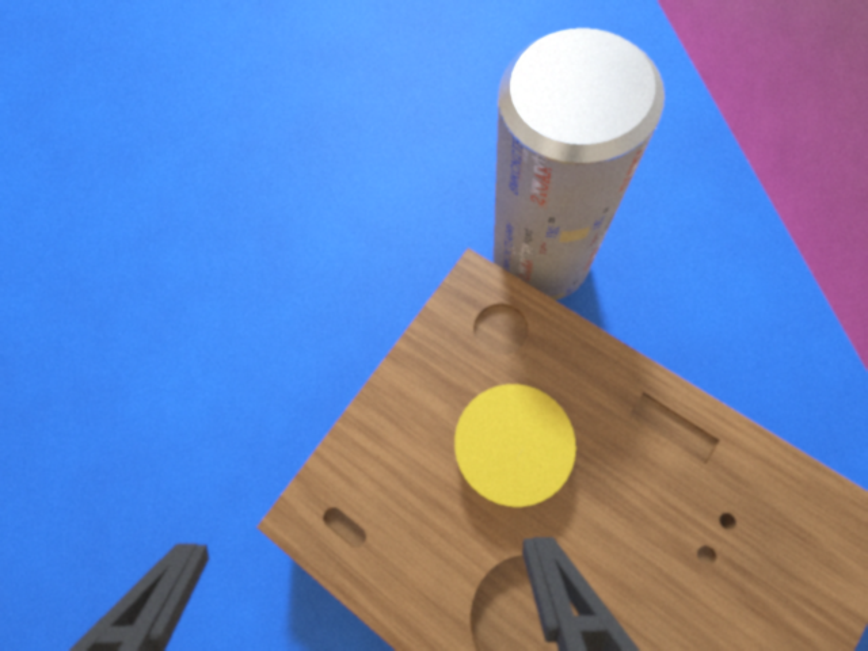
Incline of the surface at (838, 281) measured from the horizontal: 90°
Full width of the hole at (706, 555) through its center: 0.3 in
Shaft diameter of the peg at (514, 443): 1.8 in
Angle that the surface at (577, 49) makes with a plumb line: 90°
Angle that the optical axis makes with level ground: 72°
